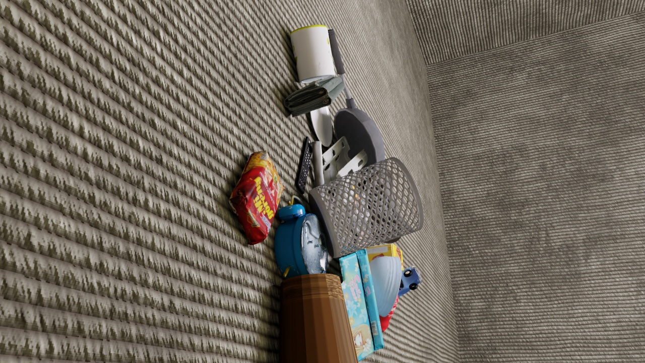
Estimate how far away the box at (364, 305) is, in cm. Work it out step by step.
Opposite edges: (351, 253), (371, 353)
True span ~ 22.3 cm
Span in the image = sqrt((371 - 351)**2 + (353 - 253)**2) = 102 px
Focal length ~ 460 px
Depth = focal length * true span / span in the image = 460 * 22.3 / 102 = 100.6 cm
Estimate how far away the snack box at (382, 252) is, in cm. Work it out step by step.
Opposite edges: (366, 248), (403, 258)
True span ~ 10.7 cm
Span in the image = sqrt((403 - 366)**2 + (258 - 248)**2) = 38 px
Depth = focal length * true span / span in the image = 460 * 10.7 / 38 = 129.5 cm
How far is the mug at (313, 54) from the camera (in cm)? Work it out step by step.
Opposite edges: (307, 26), (318, 80)
True span ~ 11.9 cm
Span in the image = sqrt((318 - 307)**2 + (80 - 26)**2) = 55 px
Depth = focal length * true span / span in the image = 460 * 11.9 / 55 = 99.5 cm
